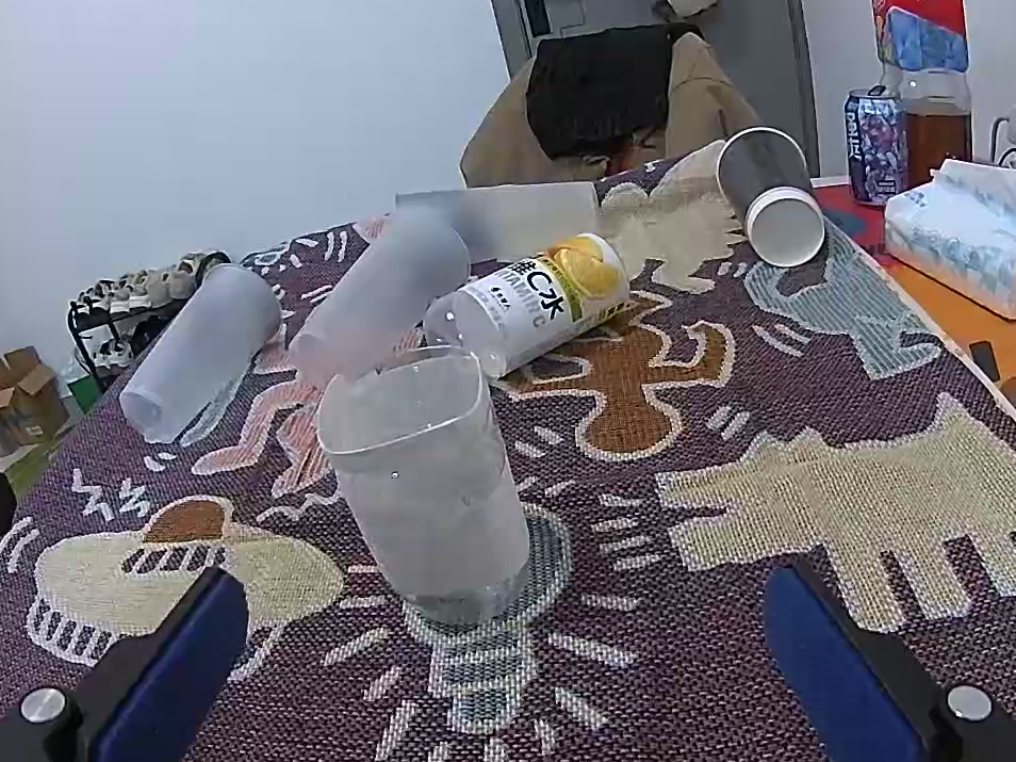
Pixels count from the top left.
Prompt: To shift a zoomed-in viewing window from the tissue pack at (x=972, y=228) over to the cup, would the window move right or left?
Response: left

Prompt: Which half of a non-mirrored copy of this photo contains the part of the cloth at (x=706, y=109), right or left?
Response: right

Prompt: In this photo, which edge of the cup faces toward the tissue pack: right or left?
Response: right

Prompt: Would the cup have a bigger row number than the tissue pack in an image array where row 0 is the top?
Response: yes

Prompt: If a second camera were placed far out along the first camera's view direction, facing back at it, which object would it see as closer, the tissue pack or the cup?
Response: the tissue pack

